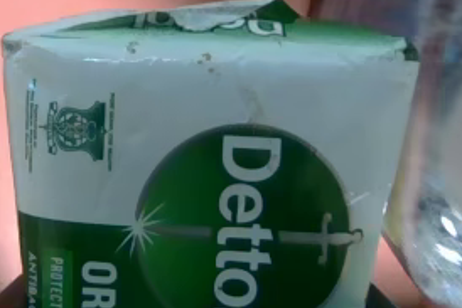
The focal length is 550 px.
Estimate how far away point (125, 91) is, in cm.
6.3
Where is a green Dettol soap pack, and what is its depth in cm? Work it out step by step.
Location: (208, 116)
Opposite edges: (19, 212), (383, 212)
Size in pixels = 383 - 19 = 364 px
True size ≈ 4.5 cm
Distance from the camera = focal length × true size / size in pixels = 550 × 4.5 / 364 = 6.8 cm
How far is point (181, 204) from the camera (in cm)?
6.6
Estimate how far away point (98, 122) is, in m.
0.064
